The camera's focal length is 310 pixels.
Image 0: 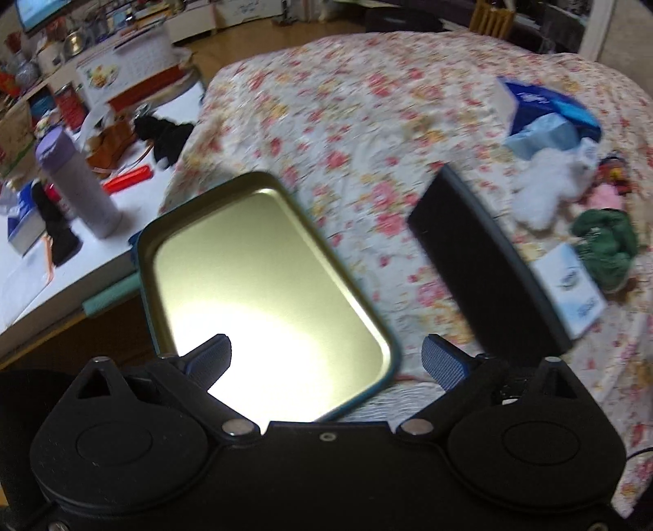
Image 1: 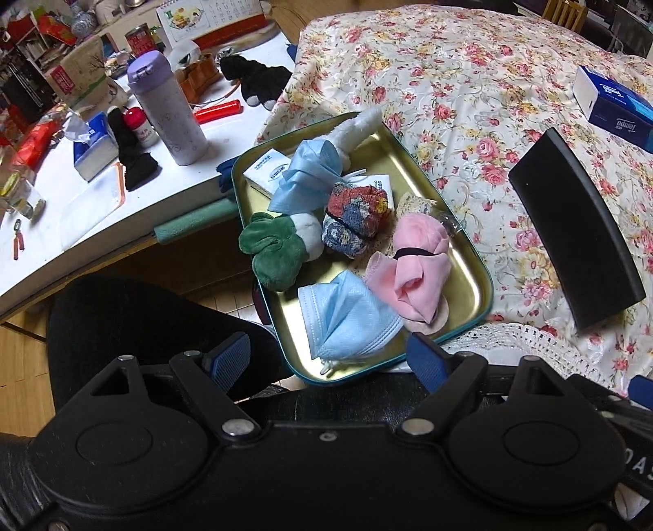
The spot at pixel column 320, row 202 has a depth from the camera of 0.28 meters.
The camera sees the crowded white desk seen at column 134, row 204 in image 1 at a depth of 0.39 meters.
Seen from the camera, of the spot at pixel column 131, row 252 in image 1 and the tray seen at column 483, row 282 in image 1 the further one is the spot at pixel column 131, row 252 in image 1.
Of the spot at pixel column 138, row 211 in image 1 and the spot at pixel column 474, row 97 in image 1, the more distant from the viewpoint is the spot at pixel column 138, row 211 in image 1.
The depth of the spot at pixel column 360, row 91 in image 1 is 0.39 meters.
